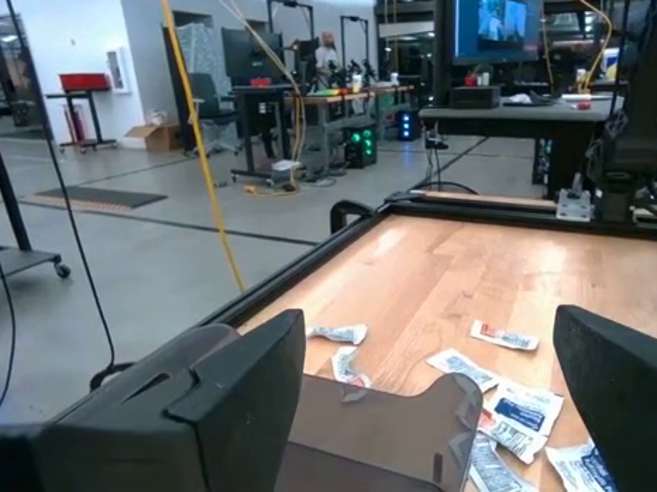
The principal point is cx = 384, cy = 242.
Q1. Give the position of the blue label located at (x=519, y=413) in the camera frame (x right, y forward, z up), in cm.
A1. (9.9, 33.4, -12.5)

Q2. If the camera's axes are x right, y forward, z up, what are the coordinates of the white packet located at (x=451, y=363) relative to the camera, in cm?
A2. (5.8, 39.6, -10.4)

